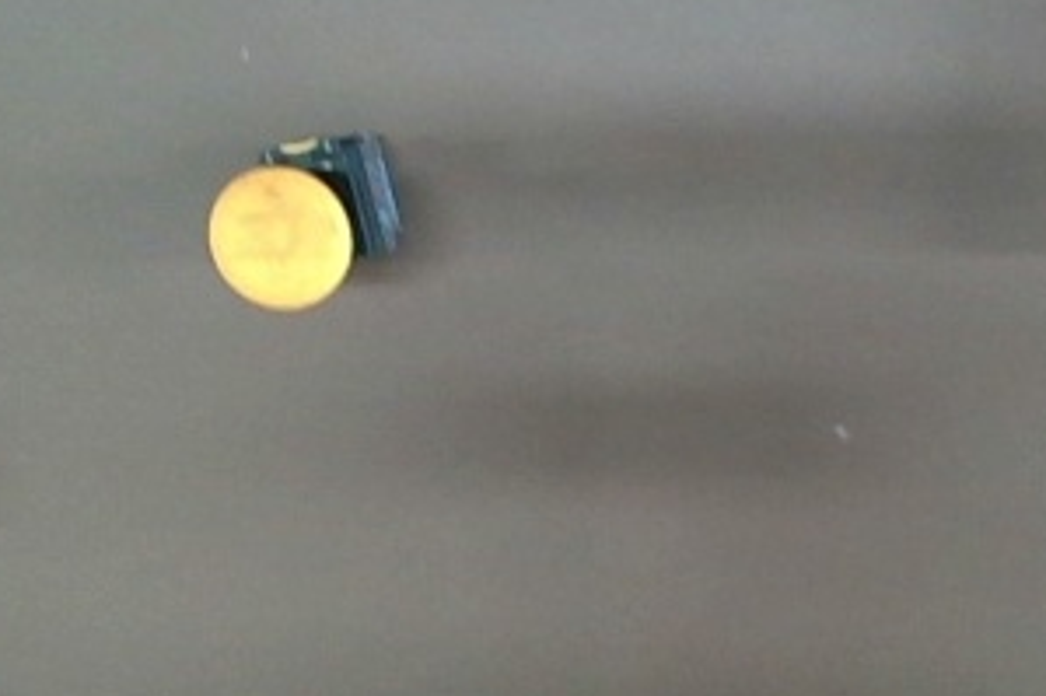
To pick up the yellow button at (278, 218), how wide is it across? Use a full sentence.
Side to side, the width of the yellow button at (278, 218) is about 3.7 centimetres.
